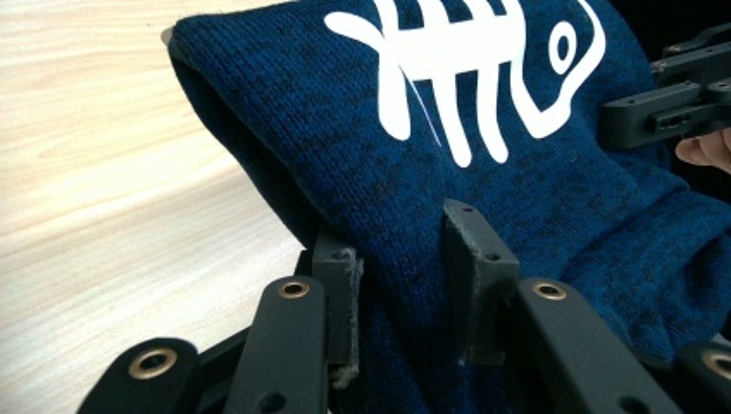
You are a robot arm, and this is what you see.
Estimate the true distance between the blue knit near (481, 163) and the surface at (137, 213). 227 mm.
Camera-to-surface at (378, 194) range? 82 mm.
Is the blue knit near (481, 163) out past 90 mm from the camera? Yes.
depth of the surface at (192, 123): 309 mm.
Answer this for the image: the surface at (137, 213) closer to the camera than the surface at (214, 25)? No.
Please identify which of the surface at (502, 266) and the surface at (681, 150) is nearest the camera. The surface at (502, 266).
